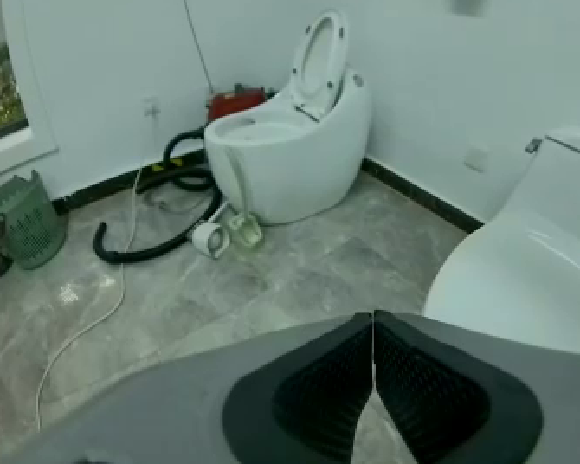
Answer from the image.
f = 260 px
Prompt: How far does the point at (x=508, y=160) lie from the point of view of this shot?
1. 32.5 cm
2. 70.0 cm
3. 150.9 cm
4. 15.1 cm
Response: 2. 70.0 cm

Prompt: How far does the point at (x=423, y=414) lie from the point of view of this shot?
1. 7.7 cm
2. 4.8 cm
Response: 1. 7.7 cm

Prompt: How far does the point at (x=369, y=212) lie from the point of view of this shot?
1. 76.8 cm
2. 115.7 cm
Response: 2. 115.7 cm

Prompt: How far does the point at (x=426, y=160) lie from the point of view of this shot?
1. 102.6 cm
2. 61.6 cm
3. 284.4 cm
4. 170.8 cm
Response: 1. 102.6 cm

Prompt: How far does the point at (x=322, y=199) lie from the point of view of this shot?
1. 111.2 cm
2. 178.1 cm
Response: 1. 111.2 cm

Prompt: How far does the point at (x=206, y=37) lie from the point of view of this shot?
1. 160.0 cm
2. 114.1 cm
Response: 2. 114.1 cm

